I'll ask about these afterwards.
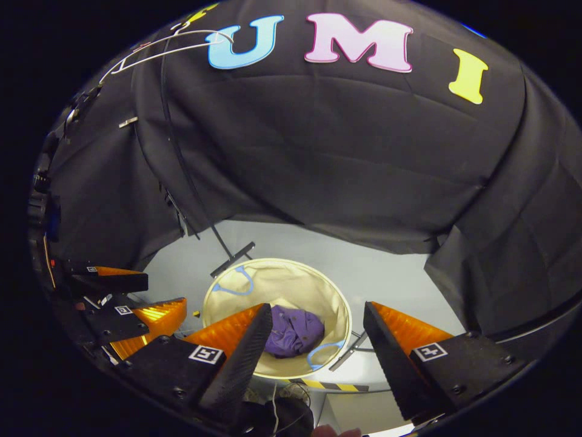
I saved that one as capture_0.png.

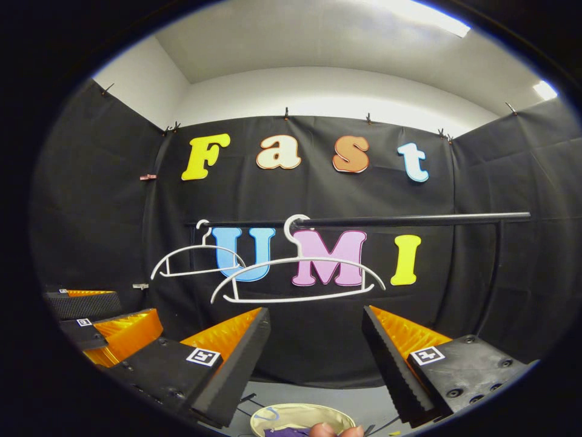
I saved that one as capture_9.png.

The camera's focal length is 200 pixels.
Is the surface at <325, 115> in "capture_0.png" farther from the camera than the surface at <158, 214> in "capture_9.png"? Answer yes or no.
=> no
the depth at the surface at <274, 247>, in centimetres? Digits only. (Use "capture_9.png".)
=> 89.2
